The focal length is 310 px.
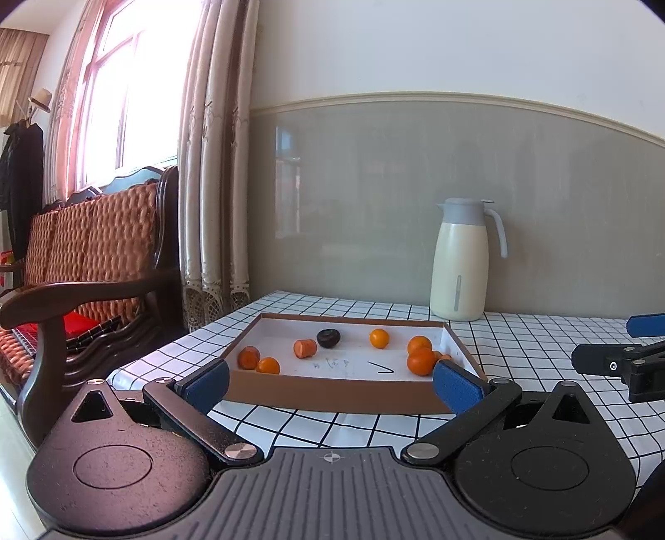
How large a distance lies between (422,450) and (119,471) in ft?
0.22

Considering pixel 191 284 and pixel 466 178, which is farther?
pixel 191 284

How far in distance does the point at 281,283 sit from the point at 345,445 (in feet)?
2.19

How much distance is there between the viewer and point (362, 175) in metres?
0.78

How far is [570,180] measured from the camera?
0.60 m

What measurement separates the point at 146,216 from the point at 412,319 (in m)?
0.85

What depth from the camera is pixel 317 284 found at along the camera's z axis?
0.88m

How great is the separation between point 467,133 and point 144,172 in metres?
1.06

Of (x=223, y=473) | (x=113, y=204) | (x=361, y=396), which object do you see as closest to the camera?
(x=223, y=473)

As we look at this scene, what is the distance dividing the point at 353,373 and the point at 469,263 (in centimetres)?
37.3

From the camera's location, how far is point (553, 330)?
0.58 metres

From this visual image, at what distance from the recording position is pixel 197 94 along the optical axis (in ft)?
2.35

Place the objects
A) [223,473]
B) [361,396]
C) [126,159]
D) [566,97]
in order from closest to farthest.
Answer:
[223,473], [361,396], [566,97], [126,159]

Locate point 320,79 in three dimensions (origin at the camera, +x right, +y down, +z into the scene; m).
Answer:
(-0.035, -0.611, 0.766)

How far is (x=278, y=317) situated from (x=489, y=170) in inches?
24.34

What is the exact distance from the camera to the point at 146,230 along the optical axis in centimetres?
84.8

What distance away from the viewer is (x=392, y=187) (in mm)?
766

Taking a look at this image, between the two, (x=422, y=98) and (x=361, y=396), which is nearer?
(x=361, y=396)

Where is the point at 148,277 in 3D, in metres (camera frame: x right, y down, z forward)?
(-0.515, -0.028, 0.761)

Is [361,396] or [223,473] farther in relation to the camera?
[361,396]

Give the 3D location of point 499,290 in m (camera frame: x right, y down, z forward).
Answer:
(0.434, 0.009, 0.725)

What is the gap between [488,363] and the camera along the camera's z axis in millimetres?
462

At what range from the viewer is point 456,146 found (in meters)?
0.69
